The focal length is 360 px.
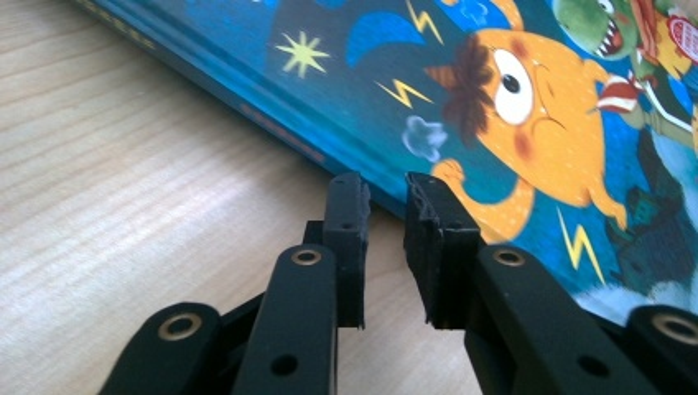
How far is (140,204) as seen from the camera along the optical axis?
112 mm

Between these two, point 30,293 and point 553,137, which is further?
point 553,137

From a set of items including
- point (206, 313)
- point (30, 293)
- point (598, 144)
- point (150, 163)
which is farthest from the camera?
point (598, 144)

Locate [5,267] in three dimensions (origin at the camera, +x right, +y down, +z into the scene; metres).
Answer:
(-0.093, 0.019, 0.096)

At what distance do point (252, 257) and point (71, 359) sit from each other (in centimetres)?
5.3

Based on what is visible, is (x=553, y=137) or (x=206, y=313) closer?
(x=206, y=313)

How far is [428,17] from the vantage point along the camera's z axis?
158 millimetres

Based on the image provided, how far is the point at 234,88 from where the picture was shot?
112 mm

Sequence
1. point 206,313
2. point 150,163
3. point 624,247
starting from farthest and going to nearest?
point 624,247
point 150,163
point 206,313

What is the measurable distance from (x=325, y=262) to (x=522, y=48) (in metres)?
0.161

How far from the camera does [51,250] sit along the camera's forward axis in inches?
3.95

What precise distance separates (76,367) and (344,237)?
82 millimetres

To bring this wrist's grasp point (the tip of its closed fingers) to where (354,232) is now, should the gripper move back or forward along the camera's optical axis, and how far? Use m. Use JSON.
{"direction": "back", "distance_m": 0.038}

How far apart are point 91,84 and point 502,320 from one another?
14.0 centimetres

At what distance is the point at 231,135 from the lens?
12.8 centimetres

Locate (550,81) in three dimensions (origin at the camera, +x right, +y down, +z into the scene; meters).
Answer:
(0.098, -0.056, 0.172)

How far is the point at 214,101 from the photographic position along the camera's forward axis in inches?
5.16

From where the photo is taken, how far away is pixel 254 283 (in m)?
0.114

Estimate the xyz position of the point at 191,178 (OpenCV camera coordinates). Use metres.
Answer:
(-0.053, -0.006, 0.119)

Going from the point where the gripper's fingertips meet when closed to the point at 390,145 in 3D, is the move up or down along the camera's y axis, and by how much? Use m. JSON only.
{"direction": "up", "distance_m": 0.019}

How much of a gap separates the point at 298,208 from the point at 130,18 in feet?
0.267

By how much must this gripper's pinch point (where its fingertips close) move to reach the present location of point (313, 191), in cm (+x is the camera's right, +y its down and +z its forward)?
(-2.3, -0.4, 2.0)

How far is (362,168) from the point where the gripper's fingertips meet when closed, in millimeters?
13

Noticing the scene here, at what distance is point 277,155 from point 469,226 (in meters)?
0.080

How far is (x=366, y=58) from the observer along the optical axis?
131 millimetres

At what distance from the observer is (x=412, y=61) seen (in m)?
0.141
